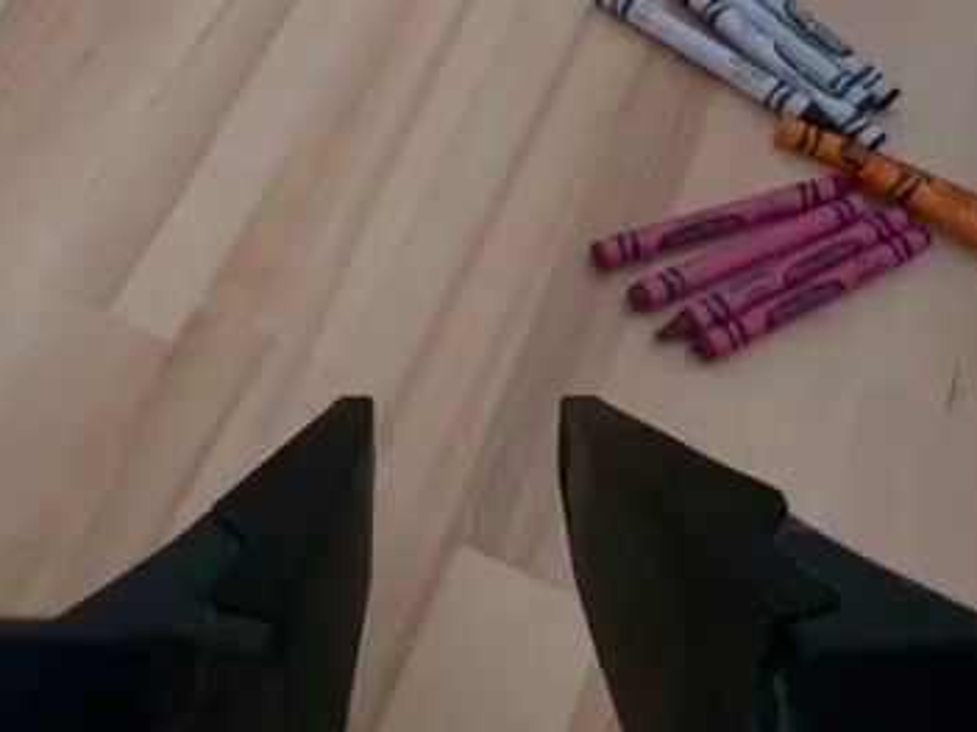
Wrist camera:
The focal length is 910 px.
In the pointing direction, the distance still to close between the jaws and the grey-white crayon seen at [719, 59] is 20.9 centimeters.
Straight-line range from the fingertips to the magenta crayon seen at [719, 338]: 16.6 centimeters.
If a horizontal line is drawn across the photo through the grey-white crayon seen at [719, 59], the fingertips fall below it.
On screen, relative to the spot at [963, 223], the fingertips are lower.
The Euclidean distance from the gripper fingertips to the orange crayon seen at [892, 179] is 22.1 centimeters.
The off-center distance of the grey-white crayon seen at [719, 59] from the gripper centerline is 9.4 centimeters to the right.
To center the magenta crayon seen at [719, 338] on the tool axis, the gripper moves 7.9 centimeters to the right and 4.5 centimeters down.
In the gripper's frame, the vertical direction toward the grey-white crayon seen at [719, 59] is up.
